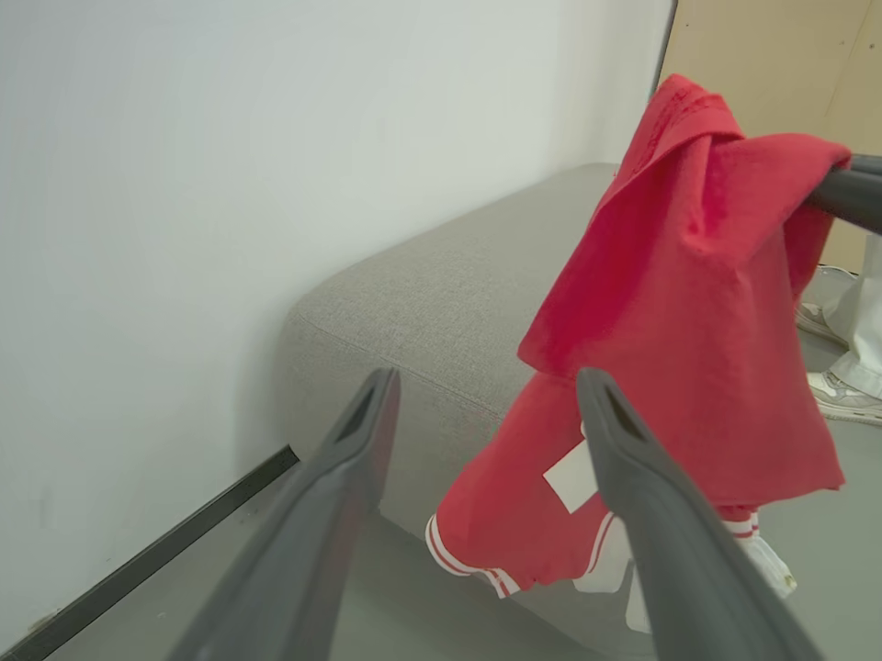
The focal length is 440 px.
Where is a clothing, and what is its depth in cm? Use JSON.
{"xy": [695, 246], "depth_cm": 16.4}
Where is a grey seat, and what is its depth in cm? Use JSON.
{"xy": [426, 310], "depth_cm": 48.3}
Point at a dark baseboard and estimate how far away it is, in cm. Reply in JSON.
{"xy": [79, 613], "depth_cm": 48.3}
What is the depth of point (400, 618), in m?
0.549
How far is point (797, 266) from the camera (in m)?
0.192
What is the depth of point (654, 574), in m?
0.068
